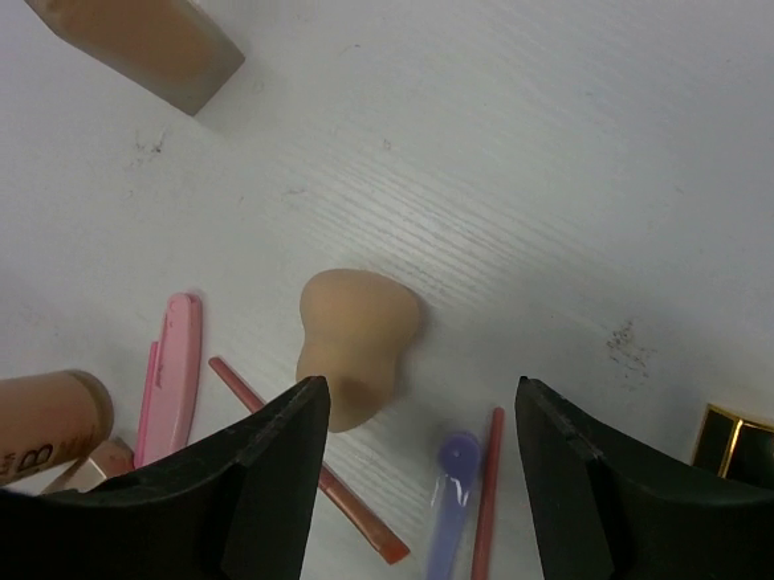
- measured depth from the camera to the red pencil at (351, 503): 19.3 centimetres
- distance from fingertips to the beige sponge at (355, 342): 2.5 centimetres
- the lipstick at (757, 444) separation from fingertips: 10.3 centimetres
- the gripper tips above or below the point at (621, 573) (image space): above
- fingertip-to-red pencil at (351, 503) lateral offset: 2.5 centimetres left
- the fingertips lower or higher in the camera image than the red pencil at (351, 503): higher
